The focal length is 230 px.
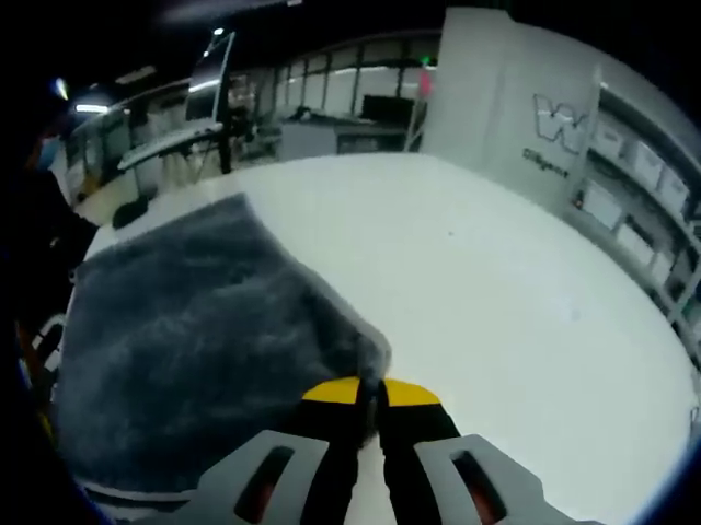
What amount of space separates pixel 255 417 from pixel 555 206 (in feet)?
8.661

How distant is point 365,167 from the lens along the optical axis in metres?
0.566

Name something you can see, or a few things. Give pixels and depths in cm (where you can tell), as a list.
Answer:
- towel (186,339): 12.5 cm
- bare white counter (515,306): 22.6 cm
- monitor (214,71)

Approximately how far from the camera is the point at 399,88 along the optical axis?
2675 millimetres

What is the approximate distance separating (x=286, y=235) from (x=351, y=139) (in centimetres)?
201.5

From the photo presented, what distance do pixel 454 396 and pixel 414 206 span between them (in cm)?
33.0

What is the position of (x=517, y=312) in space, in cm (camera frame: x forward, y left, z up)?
(21.9, -17.1, -4.5)

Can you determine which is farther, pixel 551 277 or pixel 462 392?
pixel 551 277

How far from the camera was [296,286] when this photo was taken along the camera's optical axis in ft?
0.566

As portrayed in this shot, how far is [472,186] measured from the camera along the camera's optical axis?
604 millimetres

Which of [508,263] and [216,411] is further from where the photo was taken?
[508,263]

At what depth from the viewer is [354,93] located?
317.4cm

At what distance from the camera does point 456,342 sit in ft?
0.601

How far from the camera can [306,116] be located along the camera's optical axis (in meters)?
2.025

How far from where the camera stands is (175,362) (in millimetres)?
109

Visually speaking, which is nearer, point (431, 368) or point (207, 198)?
point (431, 368)

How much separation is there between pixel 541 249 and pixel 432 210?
9.43 inches

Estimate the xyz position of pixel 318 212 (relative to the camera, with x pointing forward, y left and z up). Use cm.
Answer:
(32.9, 7.0, 8.8)
